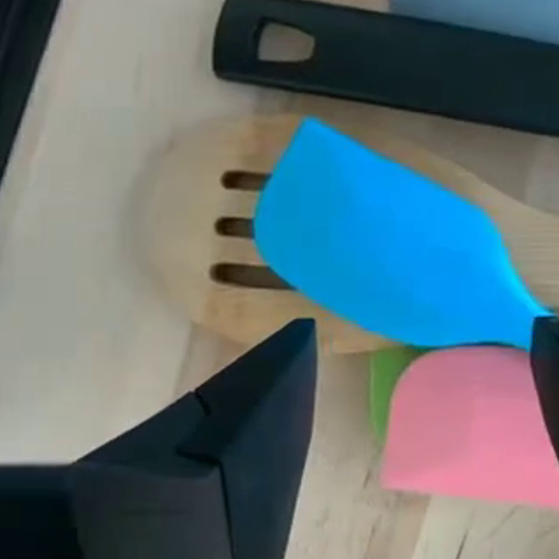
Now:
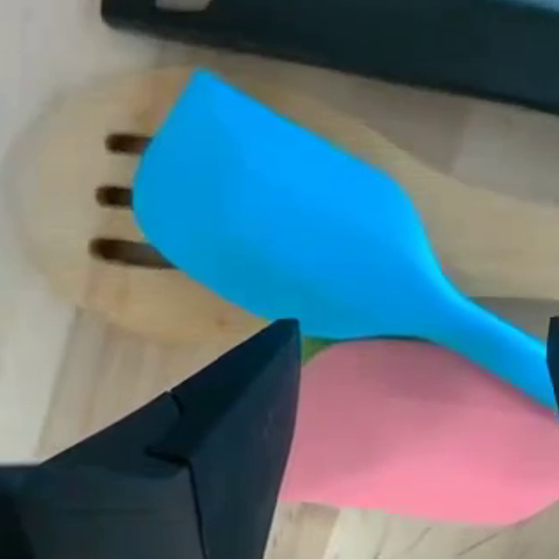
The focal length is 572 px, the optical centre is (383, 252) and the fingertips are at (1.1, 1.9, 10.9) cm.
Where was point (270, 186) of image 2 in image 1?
[378, 217]
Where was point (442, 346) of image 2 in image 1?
[523, 350]
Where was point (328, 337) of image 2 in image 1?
[423, 345]
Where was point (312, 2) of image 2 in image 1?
[401, 55]
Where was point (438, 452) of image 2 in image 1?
[527, 444]
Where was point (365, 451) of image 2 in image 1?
[454, 444]
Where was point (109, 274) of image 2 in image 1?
[227, 294]
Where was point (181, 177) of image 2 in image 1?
[299, 210]
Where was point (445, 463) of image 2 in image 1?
[532, 453]
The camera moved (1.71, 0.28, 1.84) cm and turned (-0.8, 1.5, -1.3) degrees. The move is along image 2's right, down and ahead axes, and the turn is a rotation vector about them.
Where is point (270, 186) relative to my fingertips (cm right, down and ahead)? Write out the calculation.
Match in image 1: (378, 217)
Lens distortion: small
Corrected for the turn = (378, 217) rotated by (0.8, -1.5, 1.3) degrees = (364, 209)
Disparity in x = 364 − 270 = 94 px
Pixels from centre = 364 − 383 = -19 px
Depth = (focal length × move right − pixels from centre × move ahead) ÷ disparity = (572 × 1.71 − (-19) × 1.84) ÷ 94 = (978.12 − (-34.96)) ÷ 94 = 1013.08 ÷ 94 = 10.8 cm
Right of the camera = (x − centre x) × depth ÷ focal length = (270 − 383) × 10.8 ÷ 572 = -2.1 cm
Down from the camera = (y − centre y) × depth ÷ focal length = (186 − 252) × 10.8 ÷ 572 = -1.2 cm
From the fingertips = (right, down, depth) − fingertips = (-2.1, -1.2, 10.8) − (1.1, 1.9, 10.9) = (-3.2, -3.1, -0.1) cm
If I closed now, would that point be between the fingertips? no
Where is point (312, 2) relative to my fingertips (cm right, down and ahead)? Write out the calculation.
Match in image 1: (401, 55)
Lens distortion: small
Corrected for the turn = (401, 55) rotated by (0.8, -1.5, 1.3) degrees = (391, 46)
Disparity in x = 391 − 312 = 79 px
Pixels from centre = 391 − 383 = 8 px
Depth = (focal length × move right − pixels from centre × move ahead) ÷ disparity = (572 × 1.71 − 8 × 1.84) ÷ 79 = (978.12 − 14.72) ÷ 79 = 963.4 ÷ 79 = 12.2 cm
Right of the camera = (x − centre x) × depth ÷ focal length = (312 − 383) × 12.2 ÷ 572 = -1.5 cm
Down from the camera = (y − centre y) × depth ÷ focal length = (2 − 252) × 12.2 ÷ 572 = -5.3 cm
From the fingertips = (right, down, depth) − fingertips = (-1.5, -5.3, 12.2) − (1.1, 1.9, 10.9) = (-2.6, -7.2, 1.3) cm
If I closed now, would that point be between the fingertips? no
